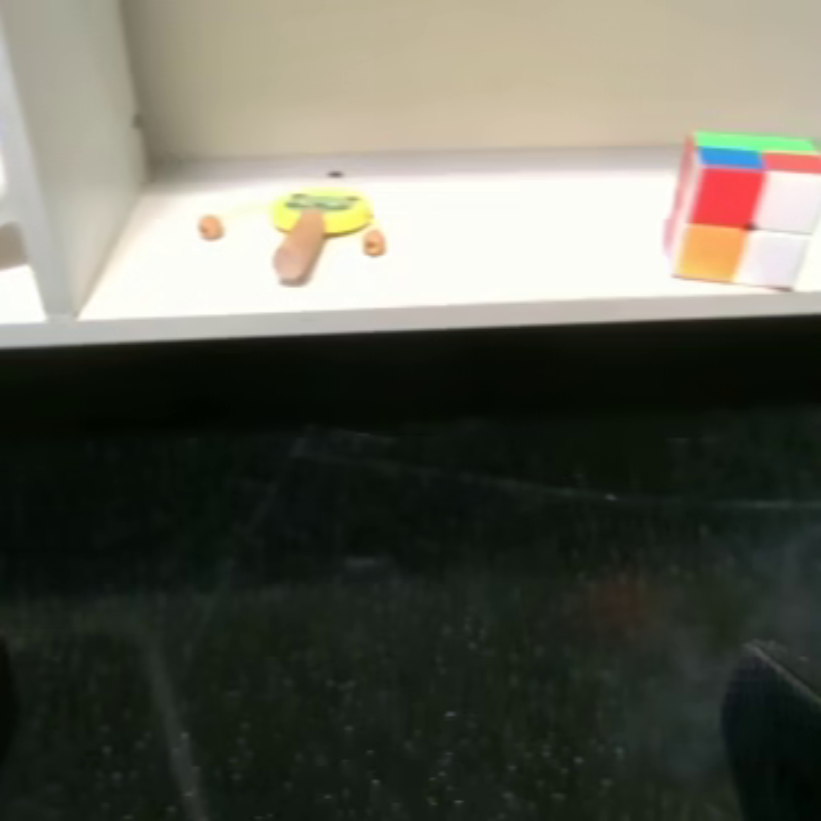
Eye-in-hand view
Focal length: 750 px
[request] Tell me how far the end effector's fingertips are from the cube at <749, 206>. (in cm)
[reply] 26.5 cm.
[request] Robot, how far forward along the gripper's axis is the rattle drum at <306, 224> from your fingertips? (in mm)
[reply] 276 mm.
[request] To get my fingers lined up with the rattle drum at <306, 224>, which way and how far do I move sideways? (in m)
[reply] Left: 0.035 m.
